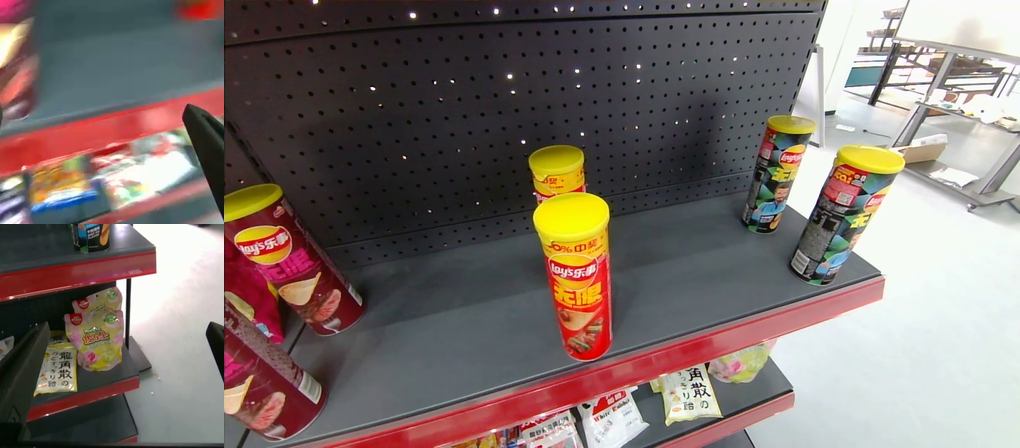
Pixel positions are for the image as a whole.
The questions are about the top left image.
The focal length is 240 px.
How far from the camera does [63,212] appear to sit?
1.807 ft

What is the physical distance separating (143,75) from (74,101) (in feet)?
0.33

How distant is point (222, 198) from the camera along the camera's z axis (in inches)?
3.96

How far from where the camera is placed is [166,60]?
33.7 centimetres

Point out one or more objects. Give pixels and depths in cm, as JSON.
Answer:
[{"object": "shelf", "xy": [135, 121], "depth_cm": 27.4}]

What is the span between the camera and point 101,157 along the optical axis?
0.64 meters

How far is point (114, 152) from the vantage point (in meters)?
0.66

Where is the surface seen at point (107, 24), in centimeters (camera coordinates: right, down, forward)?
(-0.7, -13.9, 38.3)

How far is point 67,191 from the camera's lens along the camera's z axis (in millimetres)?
567

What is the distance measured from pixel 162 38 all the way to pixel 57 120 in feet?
0.73

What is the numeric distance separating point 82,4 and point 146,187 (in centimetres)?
46.7

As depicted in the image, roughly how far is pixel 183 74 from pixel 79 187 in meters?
0.39

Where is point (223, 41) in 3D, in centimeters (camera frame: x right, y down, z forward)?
(16.7, -10.7, 39.3)

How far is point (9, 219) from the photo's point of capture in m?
0.51

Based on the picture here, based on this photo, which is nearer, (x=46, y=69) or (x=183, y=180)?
(x=46, y=69)

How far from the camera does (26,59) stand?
0.632 ft

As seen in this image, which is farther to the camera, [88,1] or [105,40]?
[88,1]

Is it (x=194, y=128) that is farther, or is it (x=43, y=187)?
(x=43, y=187)
